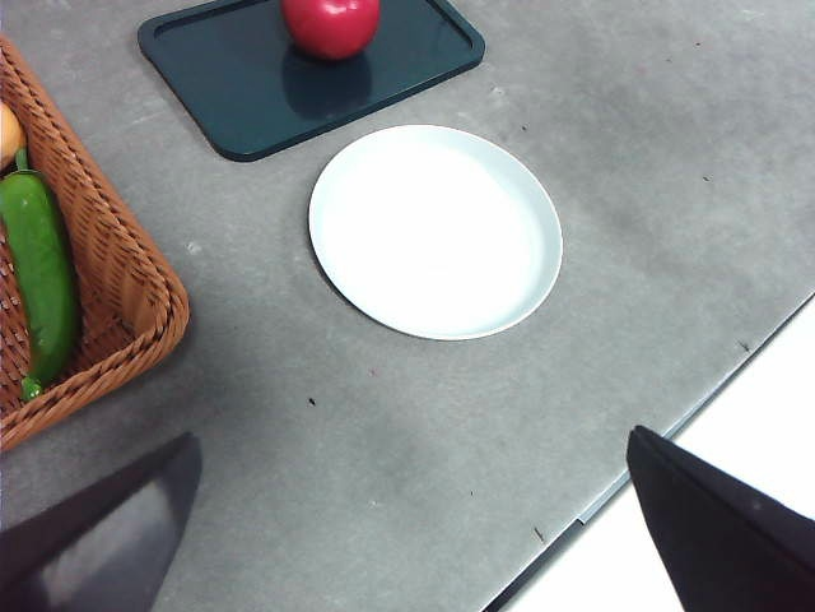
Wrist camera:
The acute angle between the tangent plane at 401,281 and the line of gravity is 89°.
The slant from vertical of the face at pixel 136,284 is 24°.
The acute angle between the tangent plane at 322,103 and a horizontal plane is 1°.
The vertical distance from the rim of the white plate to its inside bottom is 0.014 metres.
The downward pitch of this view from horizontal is 61°.
